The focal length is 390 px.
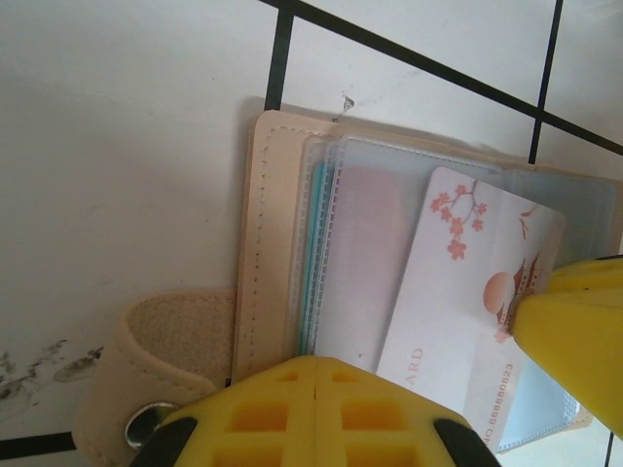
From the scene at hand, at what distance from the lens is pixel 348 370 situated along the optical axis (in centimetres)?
8.2

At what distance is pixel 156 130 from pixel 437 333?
8.9 centimetres

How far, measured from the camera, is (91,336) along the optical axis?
3.01 inches

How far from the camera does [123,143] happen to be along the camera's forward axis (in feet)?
0.248

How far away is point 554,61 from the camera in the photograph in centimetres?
13.6

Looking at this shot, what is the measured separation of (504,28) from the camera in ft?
0.401

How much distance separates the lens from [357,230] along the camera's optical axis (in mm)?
95

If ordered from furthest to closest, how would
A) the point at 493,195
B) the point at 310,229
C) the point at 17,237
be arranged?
1. the point at 493,195
2. the point at 310,229
3. the point at 17,237

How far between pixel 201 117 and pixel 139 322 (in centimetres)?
4.5

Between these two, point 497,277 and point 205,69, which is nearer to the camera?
point 205,69

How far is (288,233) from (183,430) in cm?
4.5

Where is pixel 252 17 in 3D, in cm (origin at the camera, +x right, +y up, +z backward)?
(-1.3, 4.8, -8.5)

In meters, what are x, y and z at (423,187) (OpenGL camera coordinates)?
(0.031, 0.013, -0.103)

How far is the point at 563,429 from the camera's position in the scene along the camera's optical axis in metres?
0.156

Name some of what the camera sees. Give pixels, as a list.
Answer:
- metal snap [147, 425]

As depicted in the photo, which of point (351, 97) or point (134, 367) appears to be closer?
point (134, 367)

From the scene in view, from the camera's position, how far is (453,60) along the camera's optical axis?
0.114 metres

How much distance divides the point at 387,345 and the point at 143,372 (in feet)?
0.197
